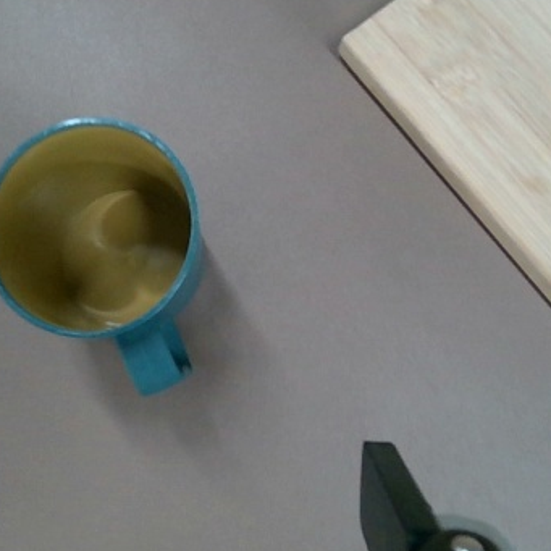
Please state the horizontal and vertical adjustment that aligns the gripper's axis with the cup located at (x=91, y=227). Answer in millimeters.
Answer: Go 56 mm to the left and 55 mm up.
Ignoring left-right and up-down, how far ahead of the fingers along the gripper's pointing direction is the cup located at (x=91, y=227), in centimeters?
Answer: 17.0 cm in the pointing direction.
